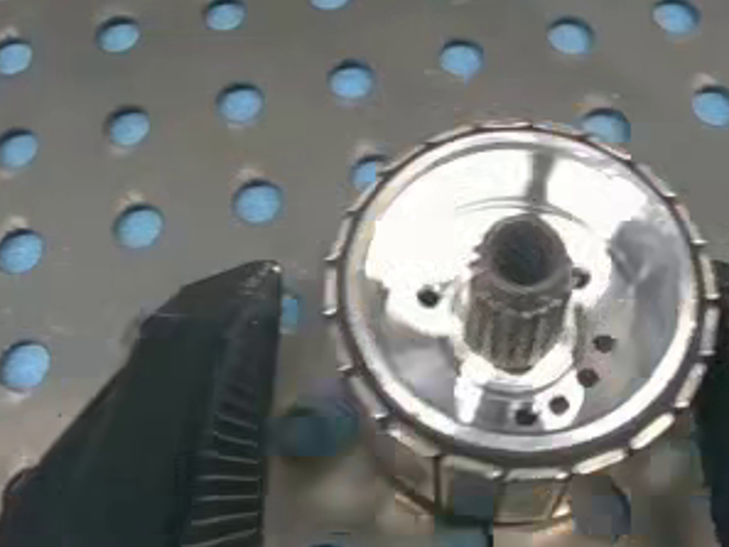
Prompt: What's the distance to the metal roller at pixel (521,327) from the camera position?
a. 3 inches b. 7 inches c. 23 inches d. 12 inches
Response: a

Prompt: Which is the far one, the spot at (131,263) or the spot at (452,150)?
a. the spot at (452,150) b. the spot at (131,263)
Response: b

Prompt: Q: distance between the spot at (52,82) and the metal roller at pixel (521,327)?
a. 6 inches b. 3 inches
Response: b

